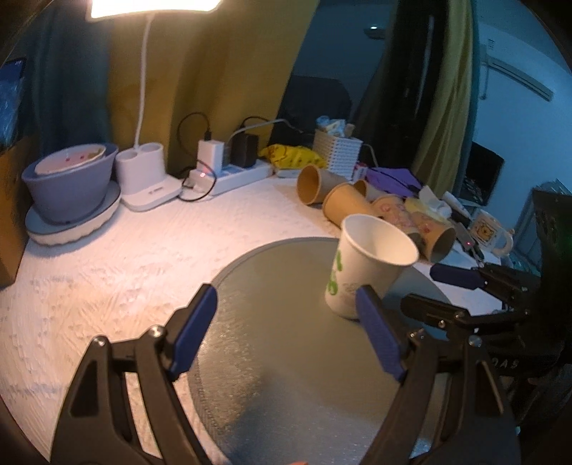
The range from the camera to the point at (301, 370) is 14.5 centimeters.
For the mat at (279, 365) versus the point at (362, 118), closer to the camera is the mat at (279, 365).
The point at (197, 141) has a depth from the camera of 37.0 centimeters.
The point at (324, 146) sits 51.8 centimeters from the camera.
